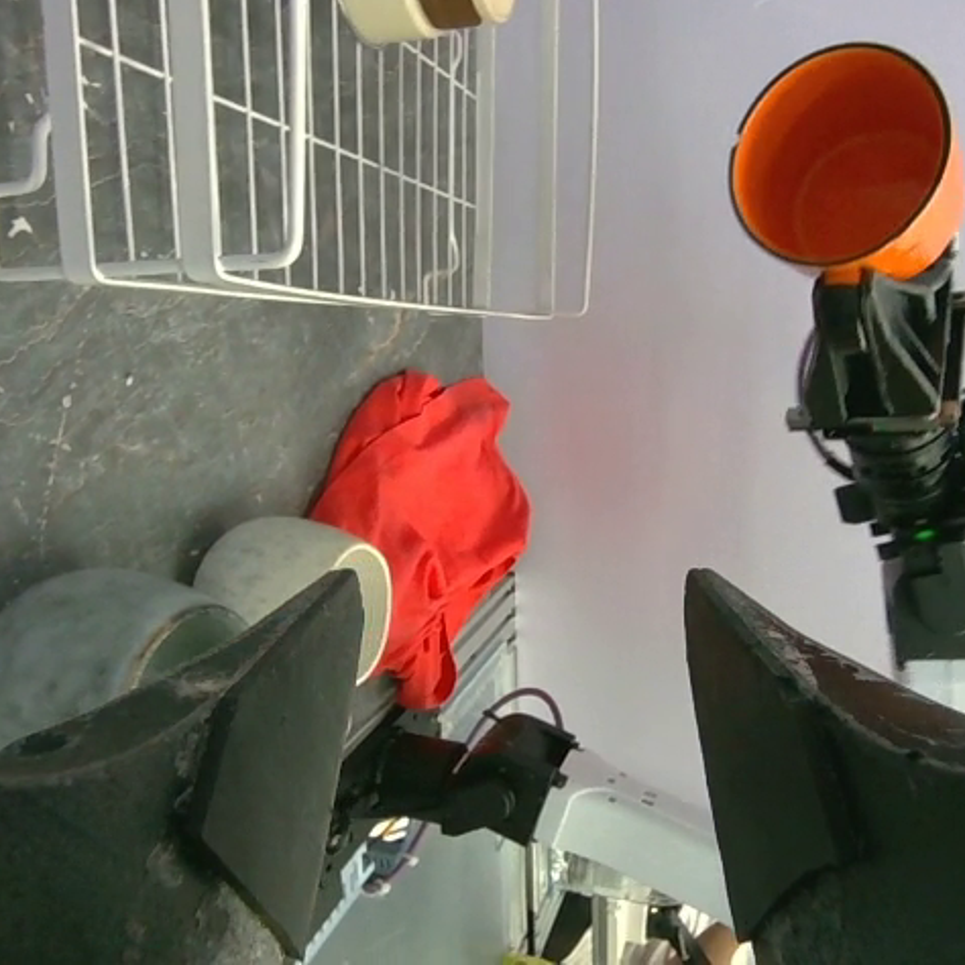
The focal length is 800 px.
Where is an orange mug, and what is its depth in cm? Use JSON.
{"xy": [847, 155], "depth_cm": 36.2}
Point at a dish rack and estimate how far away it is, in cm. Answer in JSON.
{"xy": [231, 149], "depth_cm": 43.2}
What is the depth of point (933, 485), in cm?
43.4
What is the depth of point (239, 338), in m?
0.448
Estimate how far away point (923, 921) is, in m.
0.064
